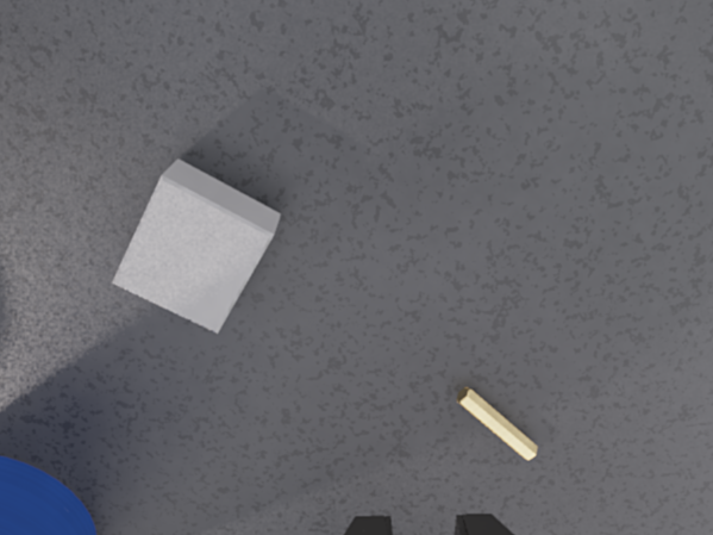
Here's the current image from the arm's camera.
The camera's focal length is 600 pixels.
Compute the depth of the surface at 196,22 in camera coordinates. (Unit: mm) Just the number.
153

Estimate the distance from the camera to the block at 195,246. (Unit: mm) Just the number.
162

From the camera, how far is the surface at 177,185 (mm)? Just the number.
155

